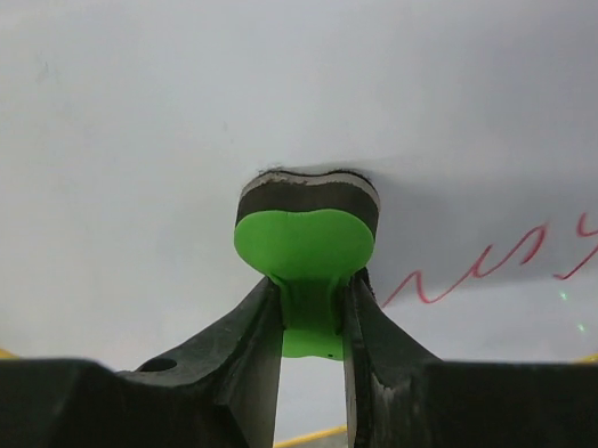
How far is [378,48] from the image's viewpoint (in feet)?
0.316

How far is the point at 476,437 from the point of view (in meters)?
0.031

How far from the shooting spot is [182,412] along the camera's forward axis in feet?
0.170

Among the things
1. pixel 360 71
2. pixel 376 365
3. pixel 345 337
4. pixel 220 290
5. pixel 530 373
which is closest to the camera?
pixel 530 373

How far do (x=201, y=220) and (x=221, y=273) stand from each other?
25mm

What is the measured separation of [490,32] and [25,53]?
0.324 feet

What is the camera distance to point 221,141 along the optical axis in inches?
4.40

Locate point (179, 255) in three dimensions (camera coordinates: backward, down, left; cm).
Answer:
(-14.1, 1.0, 3.7)

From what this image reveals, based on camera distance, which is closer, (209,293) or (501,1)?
(501,1)

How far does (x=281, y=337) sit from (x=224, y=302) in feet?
0.108

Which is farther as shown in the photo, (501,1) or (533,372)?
(501,1)

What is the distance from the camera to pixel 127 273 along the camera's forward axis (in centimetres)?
14.6

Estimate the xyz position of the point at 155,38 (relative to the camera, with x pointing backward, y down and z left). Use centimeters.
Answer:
(-9.4, -3.8, 2.9)

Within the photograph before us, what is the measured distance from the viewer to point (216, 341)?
0.089 metres

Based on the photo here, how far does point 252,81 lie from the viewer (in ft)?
0.331

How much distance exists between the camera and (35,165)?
116mm

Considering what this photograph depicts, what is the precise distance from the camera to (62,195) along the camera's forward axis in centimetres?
12.3

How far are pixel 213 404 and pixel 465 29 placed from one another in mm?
88

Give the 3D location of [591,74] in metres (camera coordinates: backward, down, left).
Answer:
(-0.103, -0.036, -0.071)

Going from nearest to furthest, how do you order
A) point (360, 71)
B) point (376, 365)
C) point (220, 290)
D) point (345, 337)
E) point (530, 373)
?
point (530, 373), point (376, 365), point (360, 71), point (345, 337), point (220, 290)

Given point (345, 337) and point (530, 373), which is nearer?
point (530, 373)

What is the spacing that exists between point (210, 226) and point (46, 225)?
0.045 m

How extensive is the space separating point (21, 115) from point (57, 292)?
68 mm
